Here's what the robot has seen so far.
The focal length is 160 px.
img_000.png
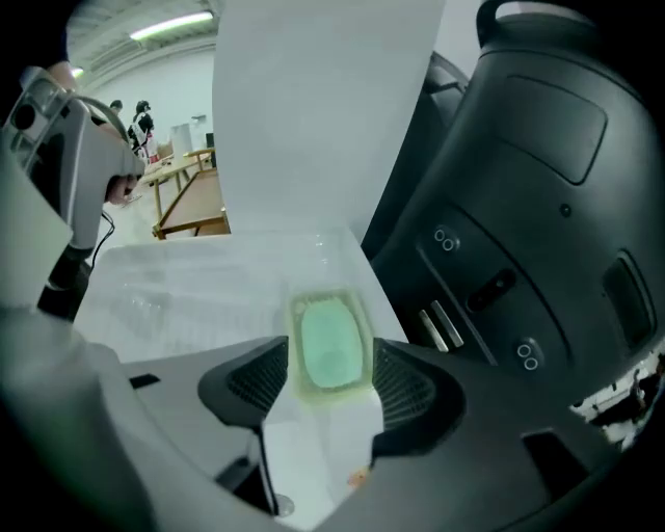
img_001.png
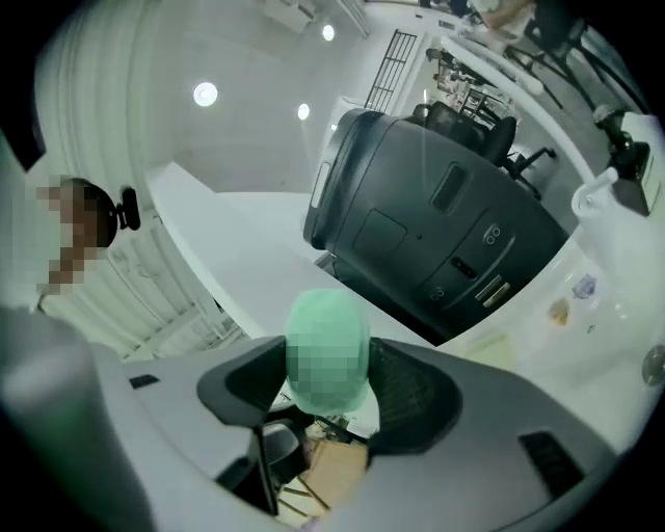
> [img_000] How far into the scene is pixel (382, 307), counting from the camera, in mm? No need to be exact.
Roughly 185 millimeters
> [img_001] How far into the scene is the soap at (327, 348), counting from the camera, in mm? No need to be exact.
Roughly 88 millimeters
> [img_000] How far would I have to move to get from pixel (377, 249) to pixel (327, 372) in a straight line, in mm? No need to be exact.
Roughly 358 millimeters
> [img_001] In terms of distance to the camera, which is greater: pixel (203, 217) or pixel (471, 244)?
Pixel (203, 217)
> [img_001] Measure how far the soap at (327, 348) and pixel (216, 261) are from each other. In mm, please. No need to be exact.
Roughly 419 millimeters
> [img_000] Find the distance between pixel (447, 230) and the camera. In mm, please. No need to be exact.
Roughly 242 millimeters
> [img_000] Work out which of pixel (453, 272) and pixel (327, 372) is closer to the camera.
Pixel (327, 372)
